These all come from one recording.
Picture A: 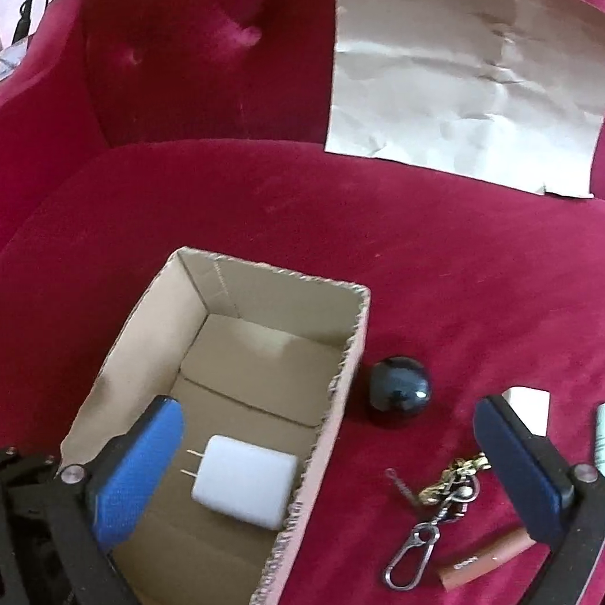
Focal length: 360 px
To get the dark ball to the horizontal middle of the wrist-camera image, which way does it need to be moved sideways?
left
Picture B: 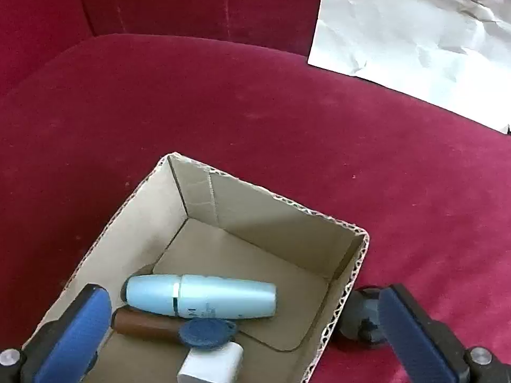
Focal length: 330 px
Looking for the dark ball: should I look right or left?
right
